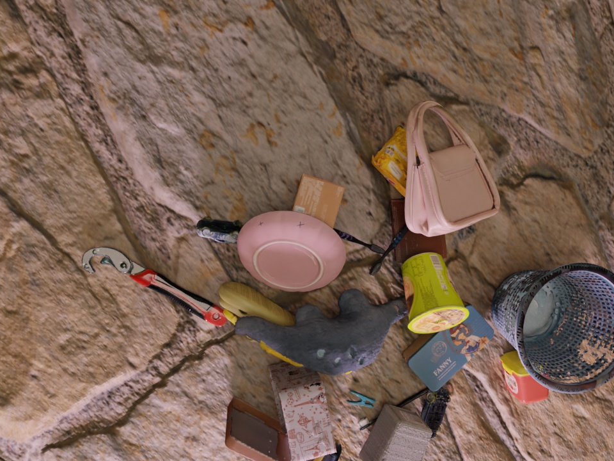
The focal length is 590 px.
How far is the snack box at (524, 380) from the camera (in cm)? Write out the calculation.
Edge pixels: (501, 356), (538, 401)
Actual size: about 11.6 cm
Apparent size = sqrt((538 - 501)^2 + (401 - 356)^2) = 58 px
Distance = focal length * actual size / apparent size = 590 * 11.6 / 58 = 118.0 cm
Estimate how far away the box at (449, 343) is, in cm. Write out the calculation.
Edge pixels: (416, 375), (480, 314)
Actual size: about 17.1 cm
Apparent size = sqrt((480 - 416)^2 + (375 - 314)^2) = 88 px
Distance = focal length * actual size / apparent size = 590 * 17.1 / 88 = 114.6 cm
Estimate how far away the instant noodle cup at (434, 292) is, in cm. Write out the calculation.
Edge pixels: (433, 252), (433, 333)
Actual size: about 14.8 cm
Apparent size = 333 - 252 = 81 px
Distance = focal length * actual size / apparent size = 590 * 14.8 / 81 = 107.8 cm
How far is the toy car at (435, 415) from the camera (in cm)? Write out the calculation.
Edge pixels: (448, 389), (431, 437)
Actual size: about 10.0 cm
Apparent size = sqrt((448 - 431)^2 + (437 - 389)^2) = 51 px
Distance = focal length * actual size / apparent size = 590 * 10.0 / 51 = 115.7 cm
